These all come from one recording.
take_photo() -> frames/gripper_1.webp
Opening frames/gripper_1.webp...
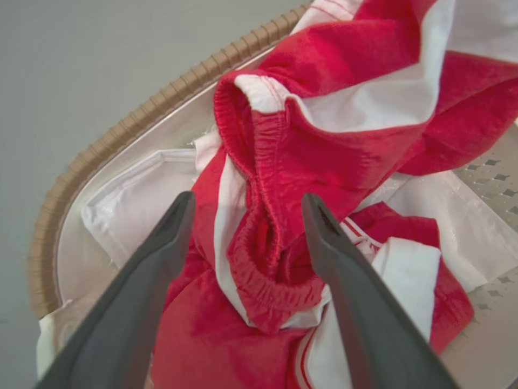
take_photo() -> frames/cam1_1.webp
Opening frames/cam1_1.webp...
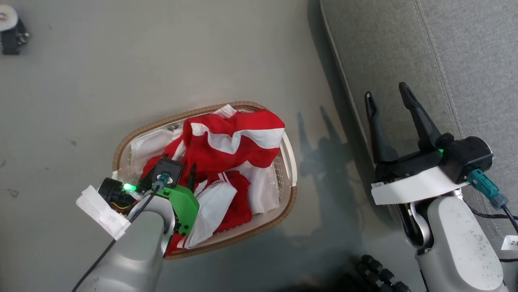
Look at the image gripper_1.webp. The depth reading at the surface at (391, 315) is six centimetres.
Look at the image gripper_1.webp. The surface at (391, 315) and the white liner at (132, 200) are fifteen centimetres apart.
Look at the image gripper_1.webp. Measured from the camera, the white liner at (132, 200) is sixteen centimetres away.
